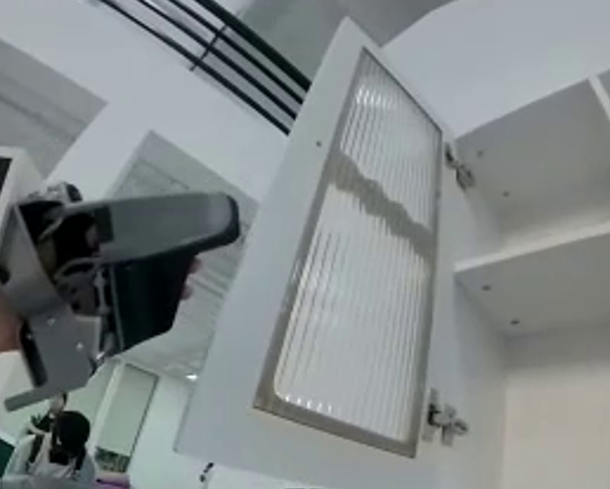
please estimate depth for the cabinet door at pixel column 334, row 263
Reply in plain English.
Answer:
The cabinet door at pixel column 334, row 263 has a depth from the camera of 34.9 centimeters.
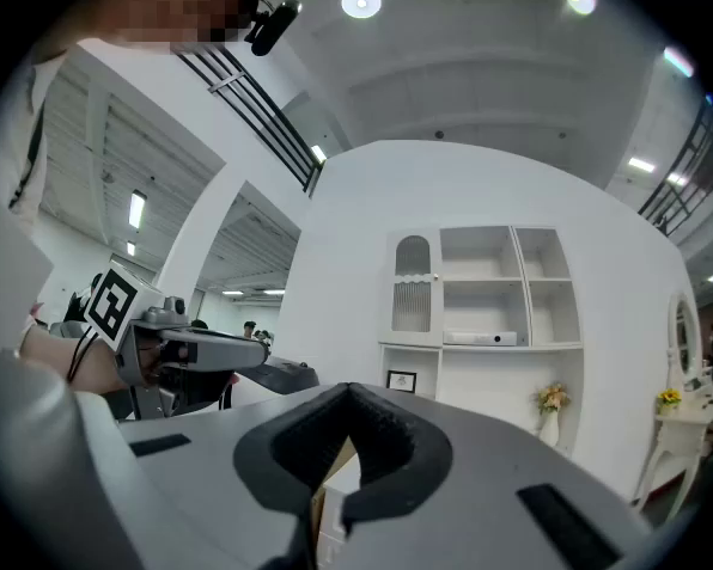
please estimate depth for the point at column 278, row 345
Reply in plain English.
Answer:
The point at column 278, row 345 has a depth from the camera of 141.4 centimeters.
